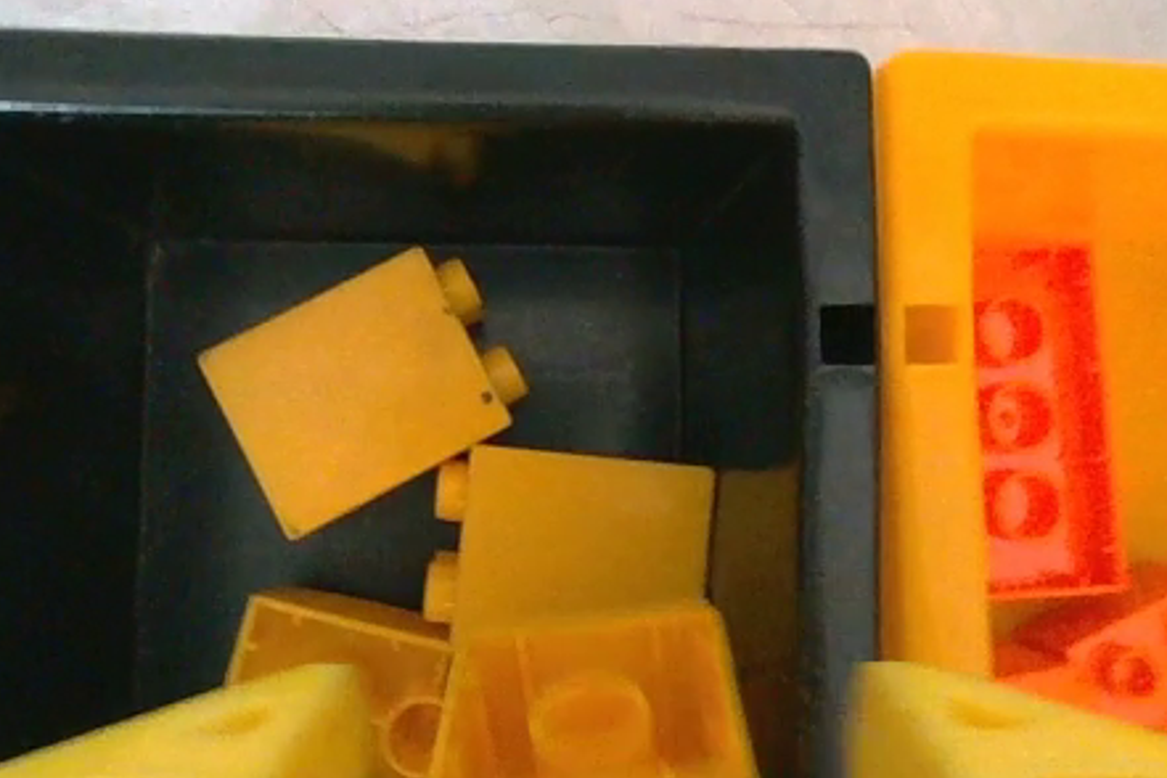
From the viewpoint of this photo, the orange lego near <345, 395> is 15.9 centimeters away.
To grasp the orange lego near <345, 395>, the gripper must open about 3.8 centimeters.
